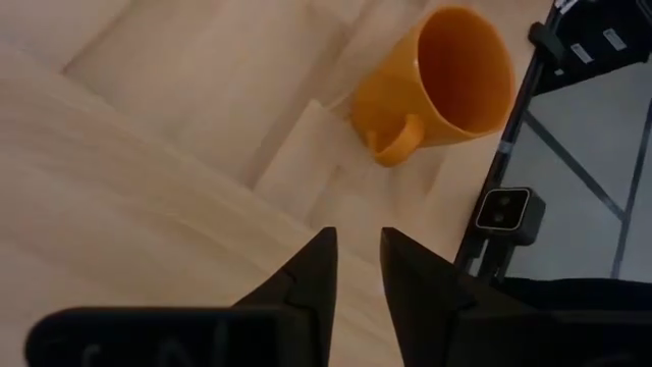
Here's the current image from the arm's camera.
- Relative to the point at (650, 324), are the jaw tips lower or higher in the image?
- Higher
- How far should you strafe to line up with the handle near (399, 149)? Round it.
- Right 4 centimeters
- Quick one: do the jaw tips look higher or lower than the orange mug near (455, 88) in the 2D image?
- Lower
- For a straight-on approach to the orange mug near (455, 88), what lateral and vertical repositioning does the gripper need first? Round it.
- Right 9 centimeters / up 4 centimeters
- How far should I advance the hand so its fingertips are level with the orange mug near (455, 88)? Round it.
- 18 centimeters
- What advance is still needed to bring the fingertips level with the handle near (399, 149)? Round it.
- 11 centimeters
